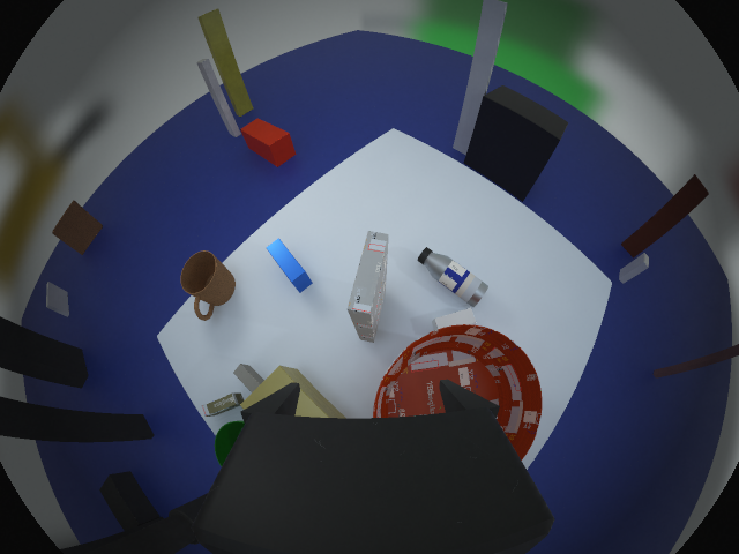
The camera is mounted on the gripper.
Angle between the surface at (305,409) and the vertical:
90 degrees
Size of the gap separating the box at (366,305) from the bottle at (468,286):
3.0 inches
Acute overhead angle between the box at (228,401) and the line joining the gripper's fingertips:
27 degrees
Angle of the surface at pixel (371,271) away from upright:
90 degrees
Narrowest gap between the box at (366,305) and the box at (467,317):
3.5 inches
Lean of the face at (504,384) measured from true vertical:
22 degrees
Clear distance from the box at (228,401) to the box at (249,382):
1.1 inches
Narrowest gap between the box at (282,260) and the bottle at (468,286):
7.6 inches
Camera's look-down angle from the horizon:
66 degrees
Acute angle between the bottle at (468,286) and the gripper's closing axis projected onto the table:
42 degrees
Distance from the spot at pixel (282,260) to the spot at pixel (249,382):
8.4 inches
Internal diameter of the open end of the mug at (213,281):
3.3 inches
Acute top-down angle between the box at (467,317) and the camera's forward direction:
81 degrees
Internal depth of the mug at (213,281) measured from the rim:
3.0 inches
